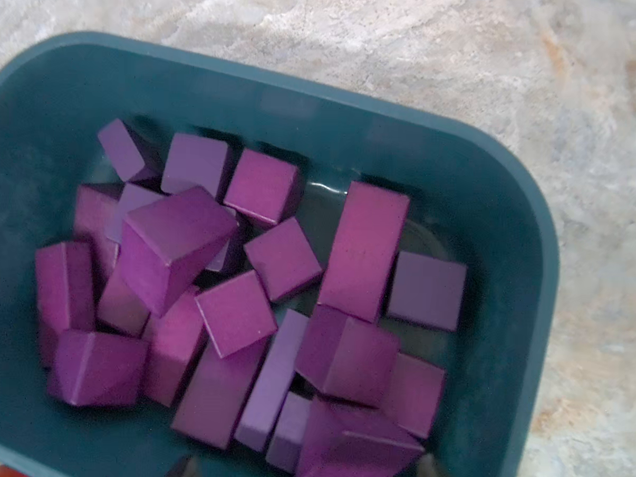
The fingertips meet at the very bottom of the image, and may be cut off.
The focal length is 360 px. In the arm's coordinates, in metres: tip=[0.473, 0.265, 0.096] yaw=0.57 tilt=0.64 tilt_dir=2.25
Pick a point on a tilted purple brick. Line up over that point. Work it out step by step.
Tilted purple brick: pixel (353, 449)
Where the gripper would land: (325, 436)
Offset right in the picture: about 0.010 m
Offset up in the picture: about -0.001 m
Picture right, in the arm's axes = (cos(yaw), sin(yaw)) = (cos(0.57), sin(0.57)) = (0.842, 0.540)
Picture up, in the arm's axes = (-sin(yaw), cos(yaw)) = (-0.540, 0.842)
Move = offset right * picture right + offset up * picture up = 0.010 * (0.842, 0.540) + (-0.001) * (-0.540, 0.842) = (0.009, 0.005) m
New position = tip + move = (0.473, 0.265) + (0.009, 0.005) = (0.482, 0.270) m
Distance to move = sqrt(0.009^2 + 0.005^2) = 0.010 m
Lined up before the move (within 0.02 m)? 0.010 < 0.02, so yes
